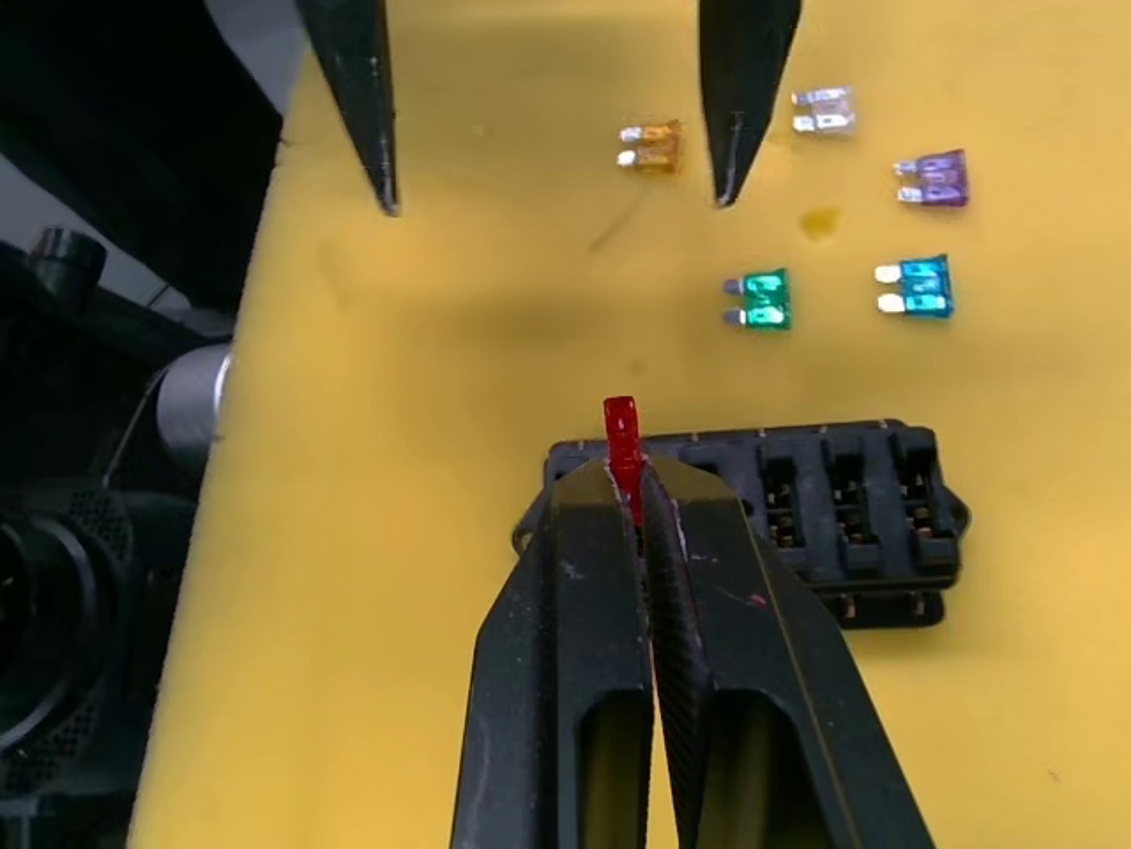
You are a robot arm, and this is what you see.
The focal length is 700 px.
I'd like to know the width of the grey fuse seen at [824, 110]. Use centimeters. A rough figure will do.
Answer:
2 centimeters
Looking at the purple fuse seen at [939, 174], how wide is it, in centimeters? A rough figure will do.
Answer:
2 centimeters
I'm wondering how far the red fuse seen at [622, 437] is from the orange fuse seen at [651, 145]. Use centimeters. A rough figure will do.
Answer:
16 centimeters
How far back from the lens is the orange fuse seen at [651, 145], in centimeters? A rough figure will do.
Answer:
22 centimeters
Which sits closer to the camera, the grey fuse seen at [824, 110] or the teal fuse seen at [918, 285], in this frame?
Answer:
the teal fuse
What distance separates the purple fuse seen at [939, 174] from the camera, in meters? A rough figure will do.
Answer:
0.20 meters
